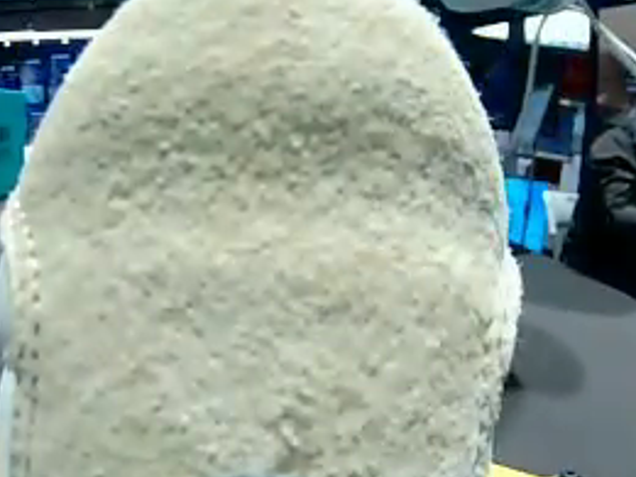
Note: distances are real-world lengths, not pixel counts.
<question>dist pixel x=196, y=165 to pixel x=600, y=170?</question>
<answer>1533mm</answer>
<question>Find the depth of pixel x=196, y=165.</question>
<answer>53mm</answer>
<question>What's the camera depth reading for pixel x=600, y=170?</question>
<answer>1327mm</answer>
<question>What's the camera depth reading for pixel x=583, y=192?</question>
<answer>1410mm</answer>
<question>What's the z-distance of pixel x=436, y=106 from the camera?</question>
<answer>59mm</answer>
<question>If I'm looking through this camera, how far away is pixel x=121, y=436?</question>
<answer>47mm</answer>
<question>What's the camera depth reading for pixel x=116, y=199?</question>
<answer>51mm</answer>
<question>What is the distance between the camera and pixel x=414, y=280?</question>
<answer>56mm</answer>
